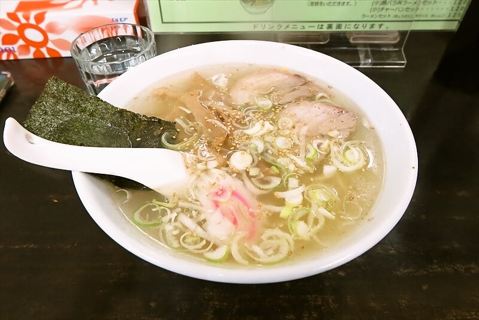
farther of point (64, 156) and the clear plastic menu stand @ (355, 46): The clear plastic menu stand @ (355, 46).
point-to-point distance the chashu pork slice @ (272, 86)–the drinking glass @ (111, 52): 6 inches.
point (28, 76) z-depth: 17 inches.
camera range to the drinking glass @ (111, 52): 17 inches.
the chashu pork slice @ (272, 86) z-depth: 15 inches.
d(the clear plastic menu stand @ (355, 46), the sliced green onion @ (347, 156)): 6 inches.
